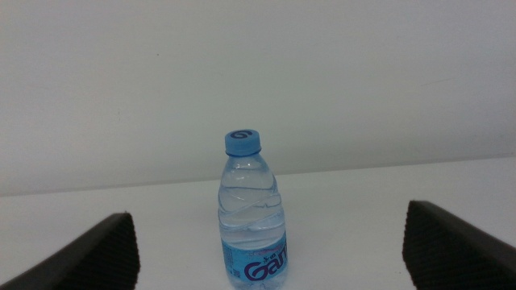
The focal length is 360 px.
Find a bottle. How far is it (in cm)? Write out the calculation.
Position in the image: (251, 213)
Edge pixels: (219, 212), (282, 207)
Size in pixels = sqrt((282 - 219)**2 + (212 - 207)**2) = 63 px
Physical size ~ 5.9 cm
Distance = focal length * physical size / size in pixels = 360 * 5.9 / 63 = 33.7 cm
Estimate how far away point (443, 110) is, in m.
0.62
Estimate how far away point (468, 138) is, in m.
0.64
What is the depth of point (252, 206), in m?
0.32
